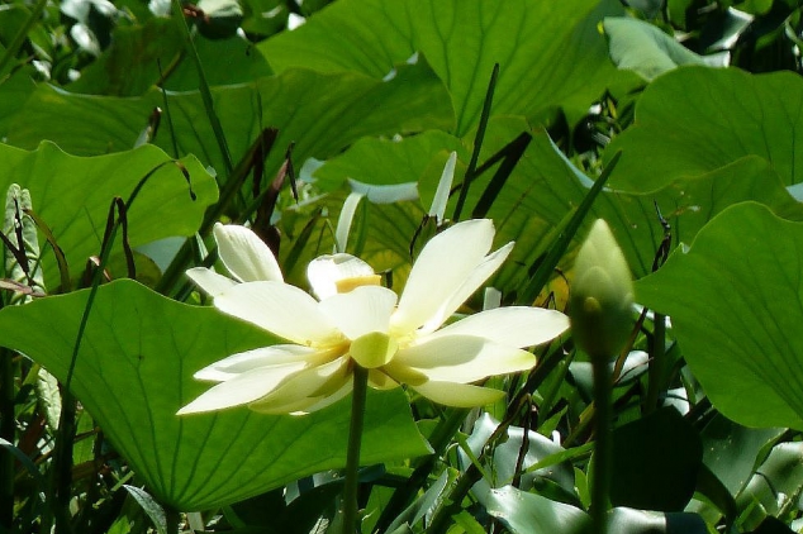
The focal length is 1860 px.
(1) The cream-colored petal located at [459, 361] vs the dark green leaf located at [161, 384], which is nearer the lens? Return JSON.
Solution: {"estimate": "cream-colored petal"}
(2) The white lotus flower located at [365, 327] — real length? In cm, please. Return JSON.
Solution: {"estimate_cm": 18.7}
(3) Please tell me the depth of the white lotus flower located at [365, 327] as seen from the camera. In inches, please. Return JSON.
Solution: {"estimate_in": 35.5}
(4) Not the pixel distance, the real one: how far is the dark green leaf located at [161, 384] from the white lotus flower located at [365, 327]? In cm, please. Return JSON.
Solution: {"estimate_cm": 34.4}
